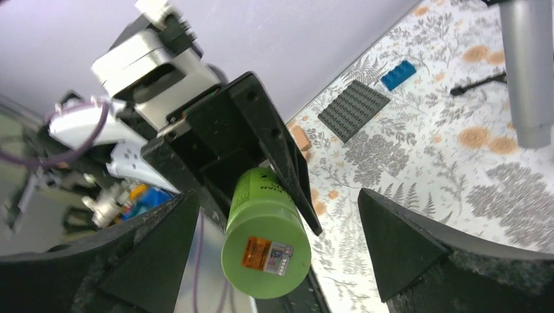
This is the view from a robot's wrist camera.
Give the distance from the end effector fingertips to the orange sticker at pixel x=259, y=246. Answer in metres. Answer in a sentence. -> The Euclidean distance from the gripper fingertips to the orange sticker at pixel x=259, y=246 is 0.030 m.
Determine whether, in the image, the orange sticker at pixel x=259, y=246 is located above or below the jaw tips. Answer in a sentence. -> The orange sticker at pixel x=259, y=246 appears below the jaw tips in the image.
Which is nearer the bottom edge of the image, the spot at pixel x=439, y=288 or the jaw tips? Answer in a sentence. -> The spot at pixel x=439, y=288 is nearer the bottom of the image than the jaw tips.
